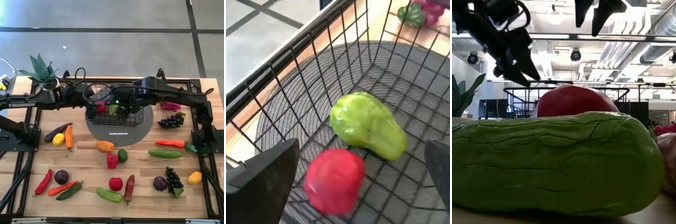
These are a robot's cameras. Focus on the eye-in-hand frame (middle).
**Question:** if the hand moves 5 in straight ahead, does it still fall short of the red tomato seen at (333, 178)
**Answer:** No.

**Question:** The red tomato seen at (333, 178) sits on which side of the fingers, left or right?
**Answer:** Left.

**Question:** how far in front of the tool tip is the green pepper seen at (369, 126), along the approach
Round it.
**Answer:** About 5 in.

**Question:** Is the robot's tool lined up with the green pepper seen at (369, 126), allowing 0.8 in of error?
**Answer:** No.

